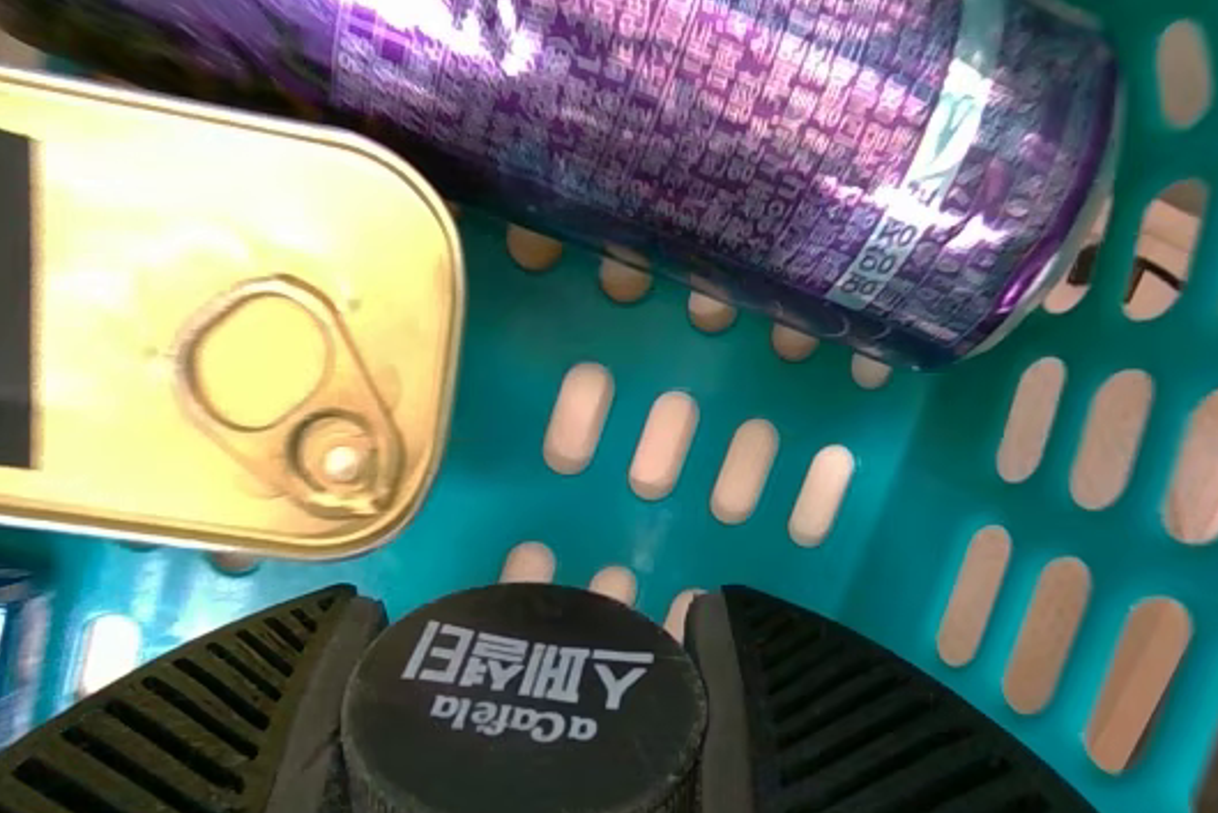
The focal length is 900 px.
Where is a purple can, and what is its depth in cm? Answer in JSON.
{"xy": [783, 157], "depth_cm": 11.7}
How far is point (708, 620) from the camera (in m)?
0.117
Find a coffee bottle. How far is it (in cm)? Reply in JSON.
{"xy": [523, 742], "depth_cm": 9.5}
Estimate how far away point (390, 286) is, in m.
0.119
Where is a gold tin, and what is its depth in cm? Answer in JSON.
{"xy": [118, 298], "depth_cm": 11.5}
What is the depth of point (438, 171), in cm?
12.4
